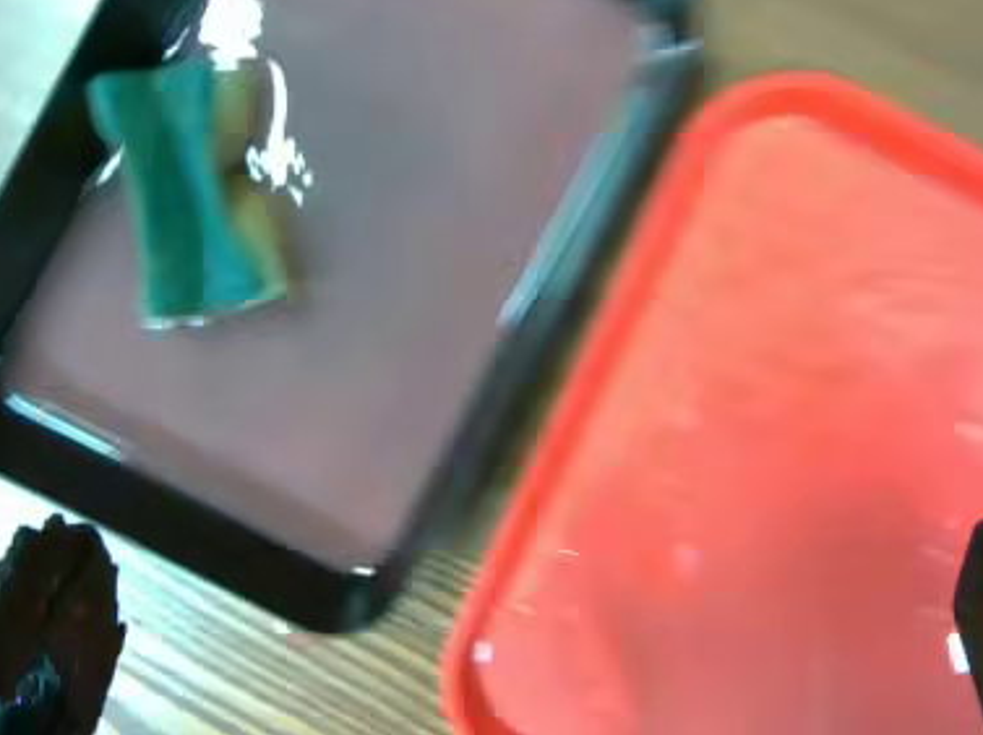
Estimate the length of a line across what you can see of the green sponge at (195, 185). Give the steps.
Real size ≈ 8.8 cm
Opposite edges: (172, 66), (221, 311)
Apparent size = √((221 - 172)² + (311 - 66)²) = 250 px
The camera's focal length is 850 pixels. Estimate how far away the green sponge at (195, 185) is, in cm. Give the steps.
Distance = focal length · real size / apparent size = 850 · 8.8 / 250 = 29.9 cm
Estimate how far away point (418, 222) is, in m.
0.325
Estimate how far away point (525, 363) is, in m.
0.329
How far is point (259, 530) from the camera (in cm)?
32.3
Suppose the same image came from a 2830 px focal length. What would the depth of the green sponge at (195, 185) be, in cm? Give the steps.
Distance = focal length · real size / apparent size = 2830 · 8.8 / 250 = 99.6 cm
